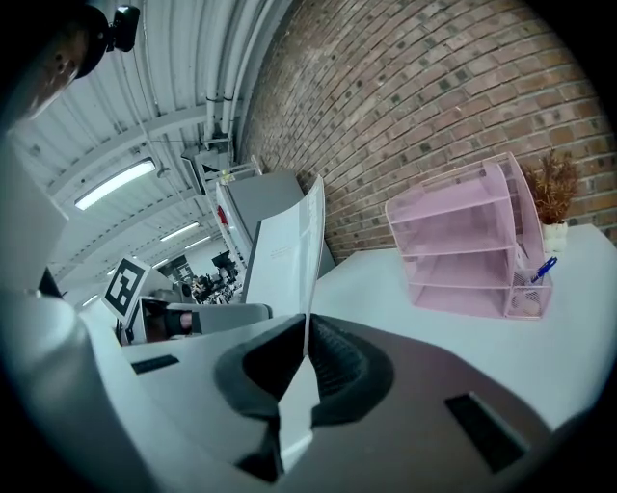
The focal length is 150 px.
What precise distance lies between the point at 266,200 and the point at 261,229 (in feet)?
2.443

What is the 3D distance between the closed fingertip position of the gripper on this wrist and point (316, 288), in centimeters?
65.5

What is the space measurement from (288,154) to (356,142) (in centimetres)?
62.6

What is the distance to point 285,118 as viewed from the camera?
88.7 cm

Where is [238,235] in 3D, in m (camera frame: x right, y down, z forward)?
(-0.414, -0.044, 0.833)

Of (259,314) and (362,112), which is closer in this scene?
(259,314)

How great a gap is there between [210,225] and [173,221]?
1.091 meters

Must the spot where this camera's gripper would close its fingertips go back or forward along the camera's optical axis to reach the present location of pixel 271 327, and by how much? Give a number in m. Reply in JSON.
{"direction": "back", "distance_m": 0.023}

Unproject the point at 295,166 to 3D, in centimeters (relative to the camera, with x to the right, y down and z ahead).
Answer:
(-9.0, -60.2, 106.3)

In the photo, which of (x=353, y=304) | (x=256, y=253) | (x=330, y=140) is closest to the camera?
(x=256, y=253)

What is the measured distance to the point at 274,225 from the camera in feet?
0.683

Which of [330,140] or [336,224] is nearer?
[330,140]

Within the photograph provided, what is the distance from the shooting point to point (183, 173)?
201.3 centimetres

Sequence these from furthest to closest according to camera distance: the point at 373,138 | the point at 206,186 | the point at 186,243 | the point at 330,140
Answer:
the point at 186,243 > the point at 206,186 > the point at 330,140 > the point at 373,138

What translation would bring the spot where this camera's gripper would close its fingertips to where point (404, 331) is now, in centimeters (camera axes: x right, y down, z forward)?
(23.7, 15.8, 16.8)

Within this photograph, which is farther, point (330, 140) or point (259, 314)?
point (330, 140)

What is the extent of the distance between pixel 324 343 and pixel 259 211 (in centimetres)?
87.9

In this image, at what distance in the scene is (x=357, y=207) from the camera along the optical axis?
807mm

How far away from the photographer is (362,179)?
696mm

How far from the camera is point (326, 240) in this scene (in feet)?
3.864

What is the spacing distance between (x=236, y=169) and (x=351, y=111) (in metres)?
1.270

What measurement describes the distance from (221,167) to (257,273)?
258.7 centimetres

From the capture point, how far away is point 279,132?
1.018m

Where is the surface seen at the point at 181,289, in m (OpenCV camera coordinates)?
(-0.152, 0.057, 0.140)

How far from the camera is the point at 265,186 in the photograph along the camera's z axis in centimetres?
90.2

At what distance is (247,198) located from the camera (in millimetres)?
836

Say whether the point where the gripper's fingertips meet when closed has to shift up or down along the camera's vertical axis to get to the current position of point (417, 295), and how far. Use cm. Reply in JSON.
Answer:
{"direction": "down", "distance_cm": 8.9}
